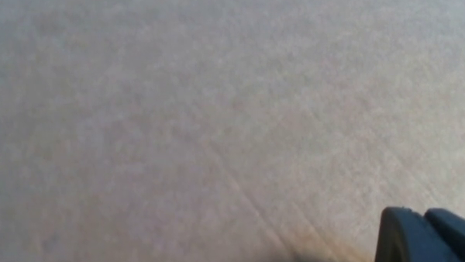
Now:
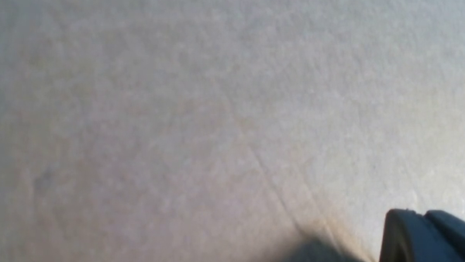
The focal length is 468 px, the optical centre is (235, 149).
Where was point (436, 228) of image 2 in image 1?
on the gripper
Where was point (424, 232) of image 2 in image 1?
on the gripper
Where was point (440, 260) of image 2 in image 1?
on the gripper
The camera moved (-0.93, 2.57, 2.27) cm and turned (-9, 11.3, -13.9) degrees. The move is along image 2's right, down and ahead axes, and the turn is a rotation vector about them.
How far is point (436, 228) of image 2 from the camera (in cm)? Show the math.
Same point in image 1: it moves with the camera, so can't triangulate
Estimated depth ~ 10.5 cm
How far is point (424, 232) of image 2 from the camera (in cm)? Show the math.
Same point in image 1: it moves with the camera, so can't triangulate
Estimated depth ~ 10.2 cm
